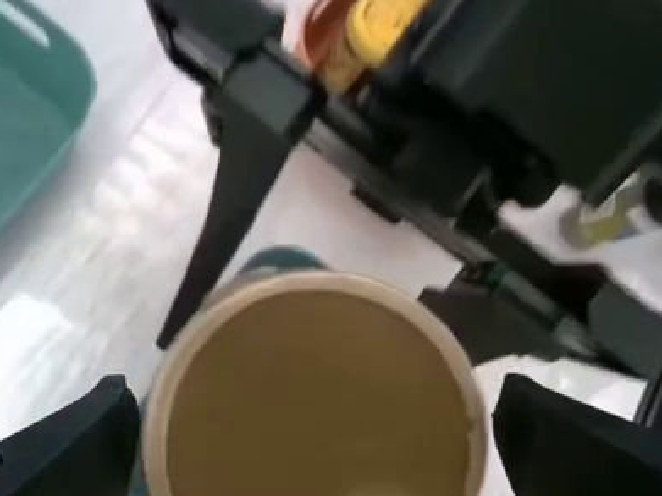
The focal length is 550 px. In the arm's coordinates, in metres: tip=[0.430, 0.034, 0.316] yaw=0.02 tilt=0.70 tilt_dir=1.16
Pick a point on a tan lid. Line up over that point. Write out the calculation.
Tan lid: at (312, 442)
Where the gripper would land: (316, 405)
Offset right in the picture ~ -0.003 m
Offset up in the picture ~ -0.008 m
Picture right, in the arm's axes = (cos(yaw), sin(yaw)) = (cos(0.02), sin(0.02)) = (1.000, 0.020)
Picture up, in the arm's axes = (-sin(yaw), cos(yaw)) = (-0.020, 1.000)
Move = offset right * picture right + offset up * picture up = -0.003 * (1.000, 0.020) + (-0.008) * (-0.020, 1.000) = (-0.003, -0.008) m
Goal = tip + move = (0.430, 0.034) + (-0.003, -0.008) = (0.427, 0.026) m
Length of the move = sqrt((-0.003)**2 + (-0.008)**2) = 0.009 m
Lined up to begin with (within 0.02 m)? 0.009 < 0.02, so yes
